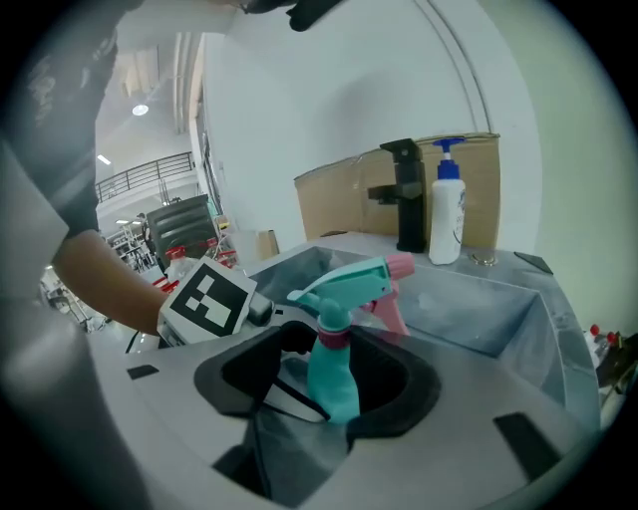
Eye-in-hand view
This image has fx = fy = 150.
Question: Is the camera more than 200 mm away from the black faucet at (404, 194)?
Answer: no

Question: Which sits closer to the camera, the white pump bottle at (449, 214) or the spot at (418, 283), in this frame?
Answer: the white pump bottle at (449, 214)

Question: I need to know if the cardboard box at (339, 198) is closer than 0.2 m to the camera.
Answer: no

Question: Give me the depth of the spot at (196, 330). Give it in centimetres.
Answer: approx. 8.7 cm

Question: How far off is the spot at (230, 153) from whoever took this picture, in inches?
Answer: approx. 40.5 in

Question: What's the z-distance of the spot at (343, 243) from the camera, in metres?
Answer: approx. 0.347 m

